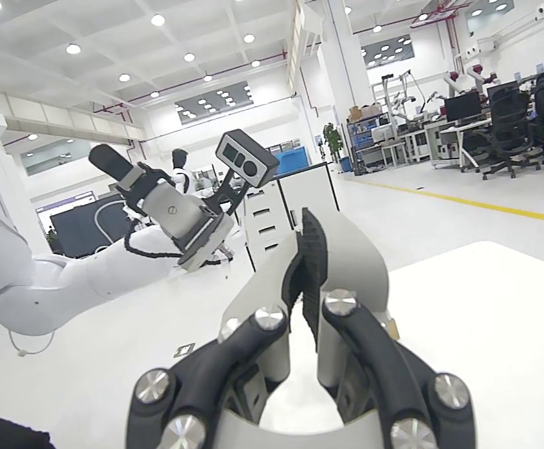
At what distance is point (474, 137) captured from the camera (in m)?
4.013

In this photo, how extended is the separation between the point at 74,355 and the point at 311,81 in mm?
5765

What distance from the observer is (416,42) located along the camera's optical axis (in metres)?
5.942

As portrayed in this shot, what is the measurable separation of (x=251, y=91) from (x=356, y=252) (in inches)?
260.07

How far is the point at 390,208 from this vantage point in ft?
12.625

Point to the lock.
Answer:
[389,328]

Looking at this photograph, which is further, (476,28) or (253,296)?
(476,28)

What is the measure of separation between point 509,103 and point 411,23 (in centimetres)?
346.2

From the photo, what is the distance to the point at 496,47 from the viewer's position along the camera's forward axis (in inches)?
204.56

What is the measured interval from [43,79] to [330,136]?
4889 millimetres

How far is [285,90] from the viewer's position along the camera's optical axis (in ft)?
20.397

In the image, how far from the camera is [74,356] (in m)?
2.775

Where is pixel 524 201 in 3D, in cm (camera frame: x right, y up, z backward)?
(224.0, 20.9, -260.1)

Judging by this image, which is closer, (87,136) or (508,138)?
(508,138)

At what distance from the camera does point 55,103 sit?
5468 millimetres

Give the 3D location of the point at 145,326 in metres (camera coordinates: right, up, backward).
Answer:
(-1.191, -0.968, -2.961)

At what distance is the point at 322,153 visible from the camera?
624.1 centimetres

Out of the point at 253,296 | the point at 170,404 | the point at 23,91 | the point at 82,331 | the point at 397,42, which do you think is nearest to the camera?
the point at 170,404
